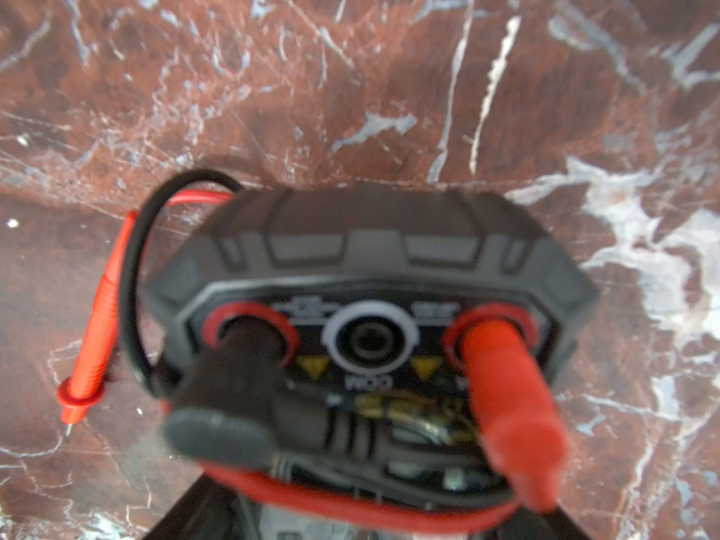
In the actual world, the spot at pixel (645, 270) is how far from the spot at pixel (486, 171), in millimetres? About 52 millimetres
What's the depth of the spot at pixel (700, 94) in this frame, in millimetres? About 70 millimetres
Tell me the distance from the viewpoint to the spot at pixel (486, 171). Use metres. About 0.079 metres
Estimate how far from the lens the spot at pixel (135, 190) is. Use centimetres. About 8.9 centimetres
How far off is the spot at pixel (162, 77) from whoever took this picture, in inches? About 3.1 inches
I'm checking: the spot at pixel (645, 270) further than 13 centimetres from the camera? Nope
